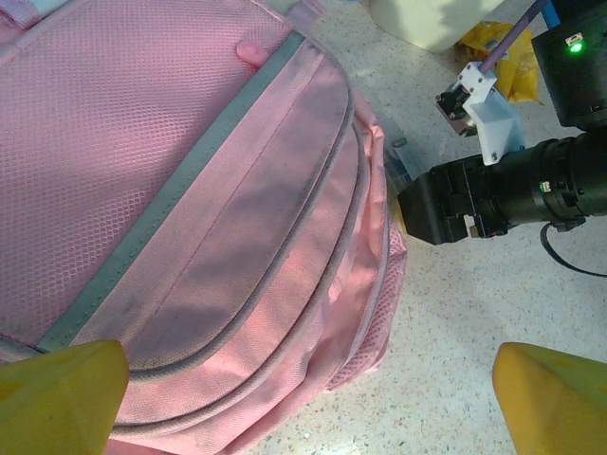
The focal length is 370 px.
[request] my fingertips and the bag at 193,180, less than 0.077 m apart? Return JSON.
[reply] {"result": false}
